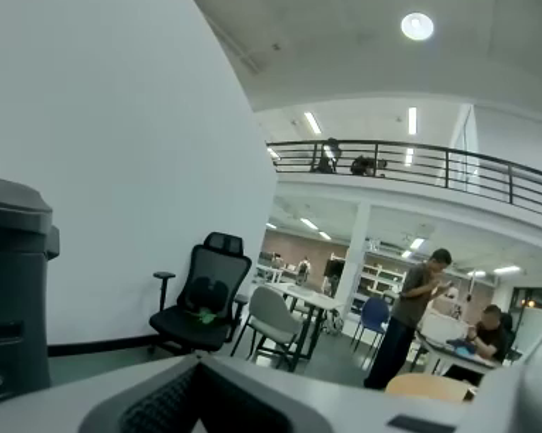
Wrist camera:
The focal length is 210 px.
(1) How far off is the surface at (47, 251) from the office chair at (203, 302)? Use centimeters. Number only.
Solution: 131.5
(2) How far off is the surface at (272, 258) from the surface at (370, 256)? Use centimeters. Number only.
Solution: 215.3
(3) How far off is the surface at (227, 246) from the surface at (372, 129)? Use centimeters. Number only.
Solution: 400.6
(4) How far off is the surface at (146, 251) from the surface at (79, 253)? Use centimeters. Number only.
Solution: 46.2
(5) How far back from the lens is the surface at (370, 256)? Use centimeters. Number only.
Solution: 472.3
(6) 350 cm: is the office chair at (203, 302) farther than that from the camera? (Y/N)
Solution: N.
